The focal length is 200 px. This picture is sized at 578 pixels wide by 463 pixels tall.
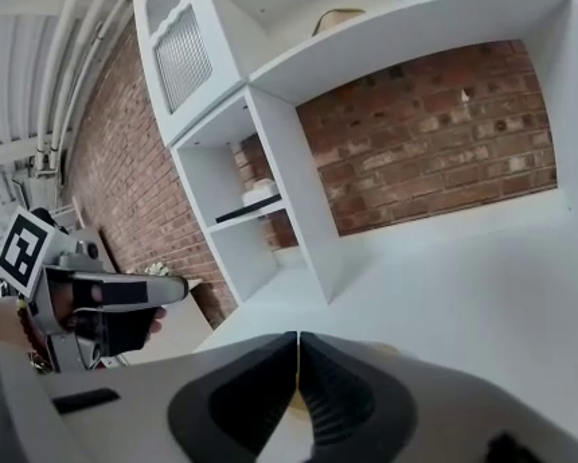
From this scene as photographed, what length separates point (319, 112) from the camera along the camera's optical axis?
589 millimetres

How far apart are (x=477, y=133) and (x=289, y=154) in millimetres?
555

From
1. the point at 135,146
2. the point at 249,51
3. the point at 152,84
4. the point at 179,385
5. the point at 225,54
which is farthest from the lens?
the point at 135,146

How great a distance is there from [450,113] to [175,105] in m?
0.756

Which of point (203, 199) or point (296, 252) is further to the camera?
point (296, 252)

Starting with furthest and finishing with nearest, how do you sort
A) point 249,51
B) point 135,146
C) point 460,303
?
point 135,146
point 249,51
point 460,303

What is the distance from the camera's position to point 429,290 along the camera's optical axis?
352 millimetres

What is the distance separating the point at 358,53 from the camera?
12.85 inches

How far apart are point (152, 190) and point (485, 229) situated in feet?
5.006

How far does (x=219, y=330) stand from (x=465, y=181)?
828mm

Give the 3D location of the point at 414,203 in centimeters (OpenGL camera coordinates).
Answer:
(39.3, 8.7, -56.8)

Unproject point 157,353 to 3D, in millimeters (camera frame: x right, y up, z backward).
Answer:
(-687, -629, -863)

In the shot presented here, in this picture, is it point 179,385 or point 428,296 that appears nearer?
point 179,385

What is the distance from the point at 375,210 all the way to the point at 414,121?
30.0 cm

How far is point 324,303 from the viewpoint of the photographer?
17.68 inches

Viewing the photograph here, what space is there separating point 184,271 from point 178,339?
42.4 cm

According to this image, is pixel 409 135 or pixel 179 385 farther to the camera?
pixel 409 135

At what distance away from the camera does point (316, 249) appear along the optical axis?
45.8 centimetres

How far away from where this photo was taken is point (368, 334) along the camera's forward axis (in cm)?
32.1

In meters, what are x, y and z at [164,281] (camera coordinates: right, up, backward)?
(-0.118, -0.047, -0.173)

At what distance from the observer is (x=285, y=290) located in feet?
1.904

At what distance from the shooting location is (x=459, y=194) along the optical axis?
498 mm

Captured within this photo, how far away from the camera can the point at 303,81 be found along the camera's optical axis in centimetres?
40.6
